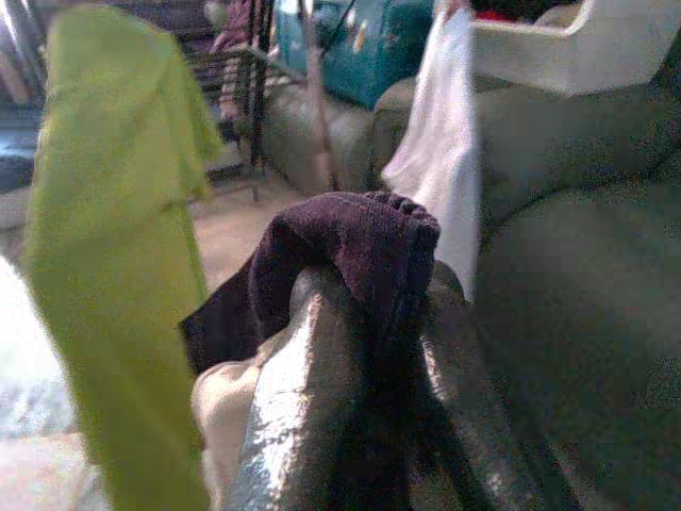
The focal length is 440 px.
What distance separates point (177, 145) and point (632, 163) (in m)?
0.881

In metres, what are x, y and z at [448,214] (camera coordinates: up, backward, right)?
(0.049, -0.504, 0.119)

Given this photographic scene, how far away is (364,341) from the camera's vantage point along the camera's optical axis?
2.52 inches

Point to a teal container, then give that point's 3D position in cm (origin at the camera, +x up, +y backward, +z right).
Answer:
[368,37], at (51.1, -100.2, 5.2)

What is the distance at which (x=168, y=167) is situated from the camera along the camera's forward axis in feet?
1.472

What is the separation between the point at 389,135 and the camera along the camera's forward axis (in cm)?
98.4

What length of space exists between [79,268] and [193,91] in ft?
0.894

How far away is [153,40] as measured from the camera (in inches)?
17.47

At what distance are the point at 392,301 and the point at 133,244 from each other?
393 mm

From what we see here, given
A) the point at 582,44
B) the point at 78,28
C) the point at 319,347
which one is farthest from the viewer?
the point at 582,44

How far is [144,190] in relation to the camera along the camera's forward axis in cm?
41.1

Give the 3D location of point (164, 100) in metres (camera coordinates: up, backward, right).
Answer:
(0.164, -0.451, -0.191)

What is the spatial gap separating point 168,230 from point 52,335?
0.486 feet

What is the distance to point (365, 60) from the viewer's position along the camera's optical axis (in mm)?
1036

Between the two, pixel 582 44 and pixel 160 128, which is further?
pixel 582 44

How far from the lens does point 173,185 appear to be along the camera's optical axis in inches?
18.01

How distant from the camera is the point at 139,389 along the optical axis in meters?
0.392

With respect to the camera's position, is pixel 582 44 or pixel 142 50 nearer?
pixel 142 50
